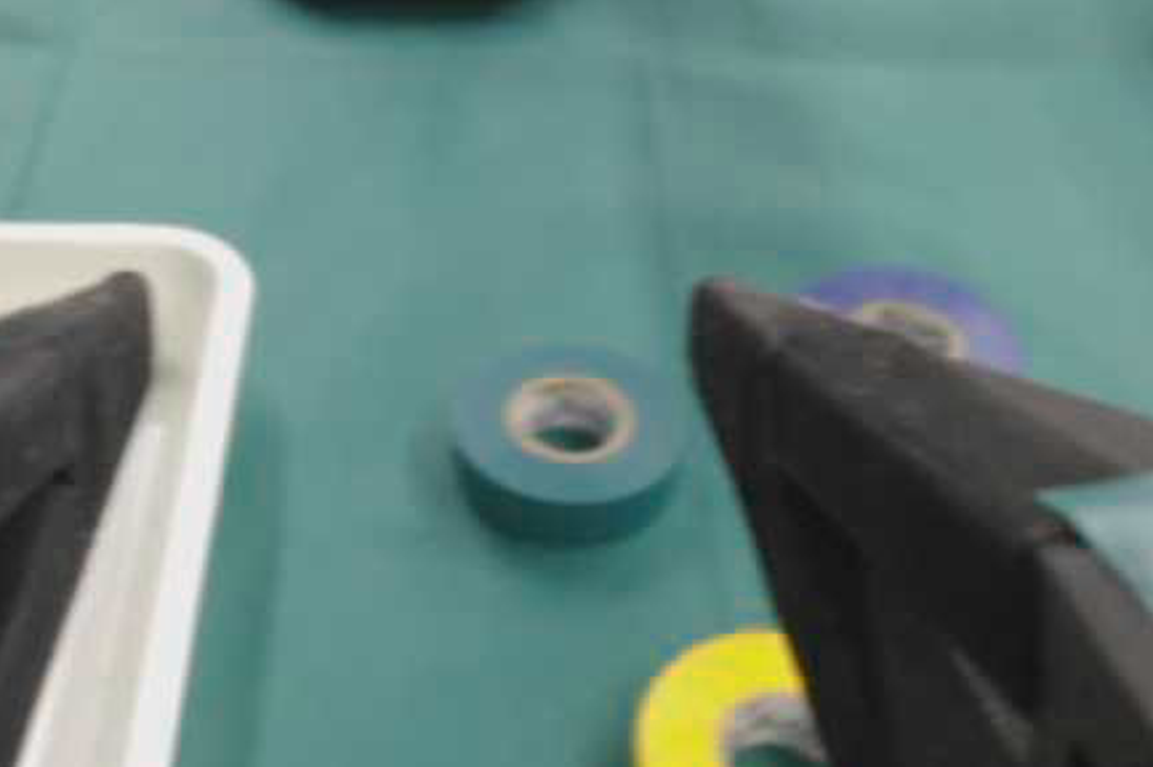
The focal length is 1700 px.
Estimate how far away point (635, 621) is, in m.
0.48
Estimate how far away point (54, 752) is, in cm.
44.7
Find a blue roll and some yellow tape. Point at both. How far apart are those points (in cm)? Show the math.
Blue roll: pixel (571, 435), depth ~ 54.5 cm
Yellow tape: pixel (712, 701), depth ~ 44.0 cm
Gap in the image plane ~ 6.3 cm
Depth gap = 54.5 - 44.0 = 10.5 cm
Straight-line distance = sqrt(gap in the image plane**2 + depth gap**2) = sqrt(6.3**2 + 10.5**2) = 12.2 cm
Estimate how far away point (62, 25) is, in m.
0.75
